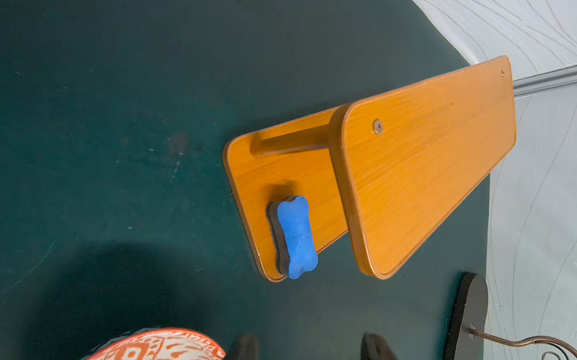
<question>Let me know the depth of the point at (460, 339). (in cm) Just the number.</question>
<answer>48.4</answer>
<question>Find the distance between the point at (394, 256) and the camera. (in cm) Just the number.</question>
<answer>15.5</answer>
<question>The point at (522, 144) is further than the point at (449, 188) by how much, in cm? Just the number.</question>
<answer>41.9</answer>
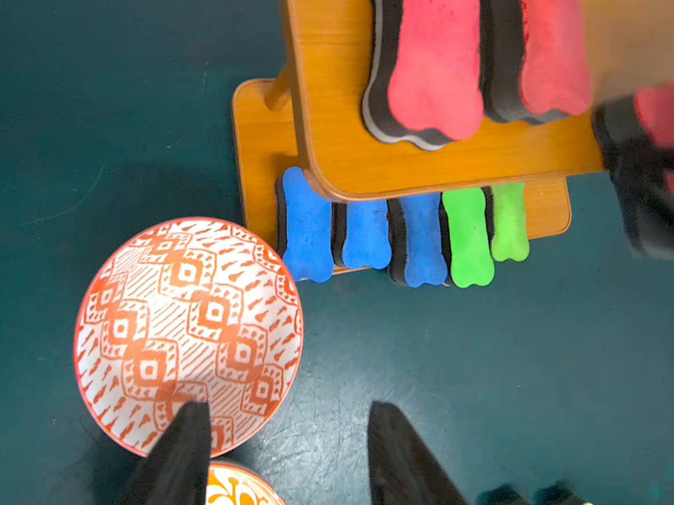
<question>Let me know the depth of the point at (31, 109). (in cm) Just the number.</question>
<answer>21.1</answer>
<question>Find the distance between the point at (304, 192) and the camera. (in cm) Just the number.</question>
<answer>25.2</answer>
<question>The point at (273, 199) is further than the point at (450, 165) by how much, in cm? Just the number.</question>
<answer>10.9</answer>
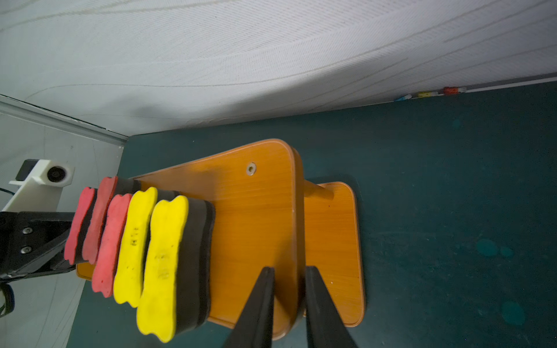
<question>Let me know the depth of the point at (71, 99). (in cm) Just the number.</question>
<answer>42.1</answer>
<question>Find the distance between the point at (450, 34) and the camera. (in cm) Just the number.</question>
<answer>17.0</answer>
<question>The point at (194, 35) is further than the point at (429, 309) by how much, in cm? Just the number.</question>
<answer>4.6</answer>
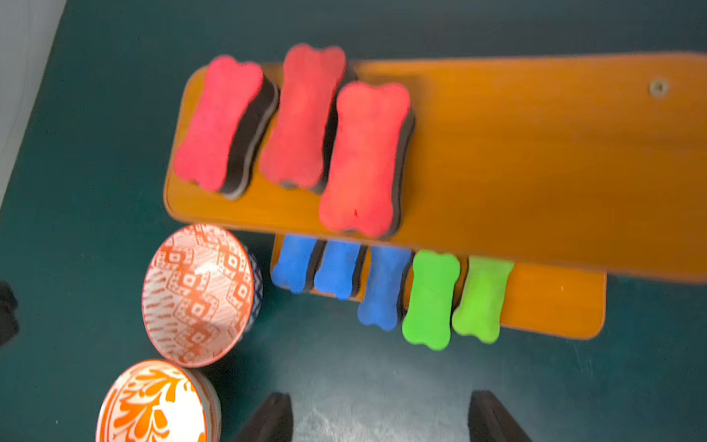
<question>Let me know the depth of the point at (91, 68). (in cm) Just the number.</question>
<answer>48.2</answer>
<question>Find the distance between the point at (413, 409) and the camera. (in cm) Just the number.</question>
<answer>27.9</answer>
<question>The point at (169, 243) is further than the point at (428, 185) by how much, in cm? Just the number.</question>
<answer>15.6</answer>
